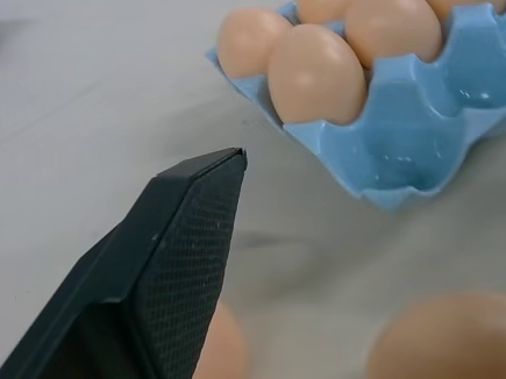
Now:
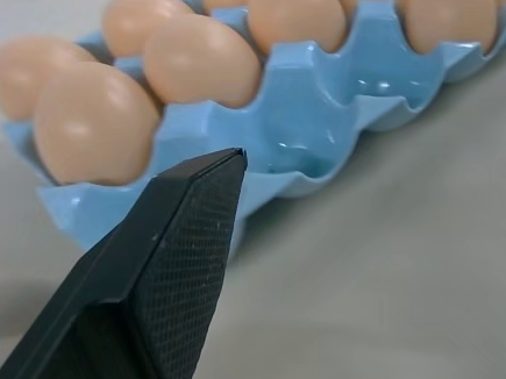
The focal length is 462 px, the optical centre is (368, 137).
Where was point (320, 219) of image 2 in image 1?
[498, 163]
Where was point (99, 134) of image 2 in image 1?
[320, 84]
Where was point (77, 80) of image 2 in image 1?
[298, 40]
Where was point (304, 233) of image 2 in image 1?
[485, 174]
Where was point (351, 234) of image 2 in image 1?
out of view
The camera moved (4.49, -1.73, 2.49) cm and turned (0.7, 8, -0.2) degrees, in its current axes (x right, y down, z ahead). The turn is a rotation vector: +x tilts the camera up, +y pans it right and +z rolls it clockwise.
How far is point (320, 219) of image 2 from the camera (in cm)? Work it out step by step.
In image 1: (498, 163)
Lens distortion: small
With the camera's turn undone = (498, 163) rotated by (-0.7, -8, 0.2) degrees = (431, 168)
Parallax in x = 431 - 320 = 111 px
Pixels from centre = 431 - 368 = 63 px
Depth = (focal length × move right - pixels from centre × move ahead) / parallax = (462 × 4.49 - 63 × 2.49) / 111 = (2074.38 - 156.87) / 111 = 1917.51 / 111 = 17.3 cm
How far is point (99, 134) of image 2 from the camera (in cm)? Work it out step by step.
In image 1: (320, 84)
Lens distortion: small
With the camera's turn undone = (320, 84) rotated by (-0.7, -8, 0.2) degrees = (254, 88)
Parallax in x = 254 - 99 = 155 px
Pixels from centre = 254 - 368 = -114 px
Depth = (focal length × move right - pixels from centre × move ahead) / parallax = (462 × 4.49 - (-114) × 2.49) / 155 = (2074.38 - (-283.86)) / 155 = 2358.24 / 155 = 15.2 cm
